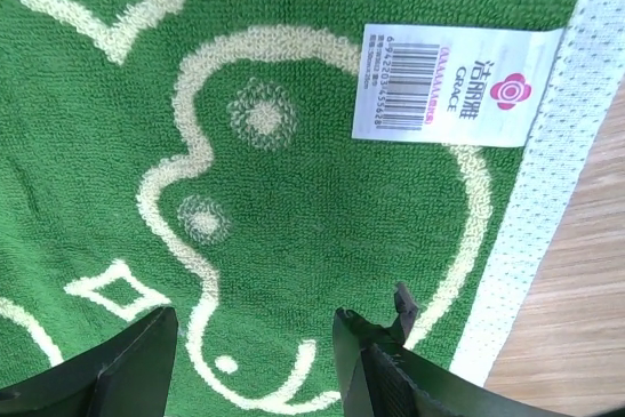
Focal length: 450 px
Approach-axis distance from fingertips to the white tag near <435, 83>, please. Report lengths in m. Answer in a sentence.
Only counting the approach direction, the white tag near <435, 83> is forward of the fingertip plane by 0.034 meters.
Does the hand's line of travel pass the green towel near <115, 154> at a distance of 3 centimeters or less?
No.
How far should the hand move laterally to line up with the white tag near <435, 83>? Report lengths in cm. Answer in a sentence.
The left/right displacement of the white tag near <435, 83> relative to the tool tip is 5.1 centimeters right.
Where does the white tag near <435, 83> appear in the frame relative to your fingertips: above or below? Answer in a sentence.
In the frame, the white tag near <435, 83> is above the fingertips.
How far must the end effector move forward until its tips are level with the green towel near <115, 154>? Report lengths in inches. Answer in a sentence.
Along the gripper's pointing direction, the green towel near <115, 154> lies ahead of the fingertips by 1.8 inches.
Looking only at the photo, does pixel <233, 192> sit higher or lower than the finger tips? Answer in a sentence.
Pixel <233, 192> is higher in the photo.
